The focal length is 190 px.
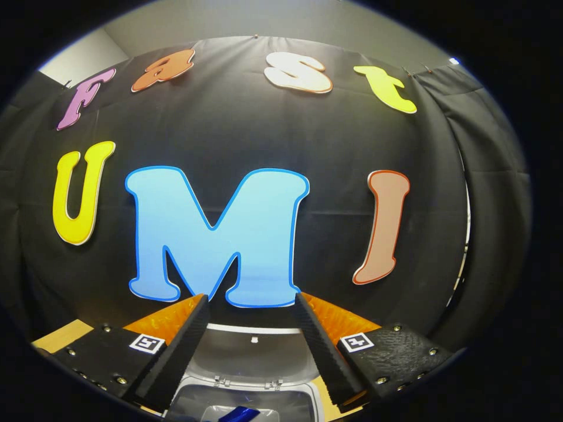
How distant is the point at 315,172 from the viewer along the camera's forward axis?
339 millimetres

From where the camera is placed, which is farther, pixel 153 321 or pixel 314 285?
pixel 314 285

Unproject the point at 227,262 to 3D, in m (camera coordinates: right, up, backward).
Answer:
(-0.086, -0.097, -0.286)

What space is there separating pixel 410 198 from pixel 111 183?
0.69m

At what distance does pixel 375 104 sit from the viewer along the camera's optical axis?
0.39 metres

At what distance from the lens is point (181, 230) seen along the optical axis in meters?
0.28

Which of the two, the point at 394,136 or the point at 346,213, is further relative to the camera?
the point at 394,136

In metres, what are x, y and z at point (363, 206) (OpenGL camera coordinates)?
(0.168, 0.012, -0.357)

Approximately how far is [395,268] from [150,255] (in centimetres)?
54.6

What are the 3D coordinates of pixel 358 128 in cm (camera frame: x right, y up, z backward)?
(18.5, 21.6, -37.0)

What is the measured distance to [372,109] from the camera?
38.6 centimetres

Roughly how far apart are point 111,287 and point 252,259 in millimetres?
342

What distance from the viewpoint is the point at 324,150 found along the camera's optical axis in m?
0.35

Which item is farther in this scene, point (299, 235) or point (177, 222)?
point (299, 235)

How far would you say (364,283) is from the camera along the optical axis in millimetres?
369

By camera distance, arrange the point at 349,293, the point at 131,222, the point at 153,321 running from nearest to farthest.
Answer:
the point at 153,321 < the point at 131,222 < the point at 349,293

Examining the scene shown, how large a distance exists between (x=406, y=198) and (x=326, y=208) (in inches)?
9.08

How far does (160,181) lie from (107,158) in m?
0.19

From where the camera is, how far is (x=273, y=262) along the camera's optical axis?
1.000ft

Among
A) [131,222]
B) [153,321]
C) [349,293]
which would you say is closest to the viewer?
[153,321]

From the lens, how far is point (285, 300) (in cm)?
30.8

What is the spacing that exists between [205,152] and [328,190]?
239 mm

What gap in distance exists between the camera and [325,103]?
0.36 meters
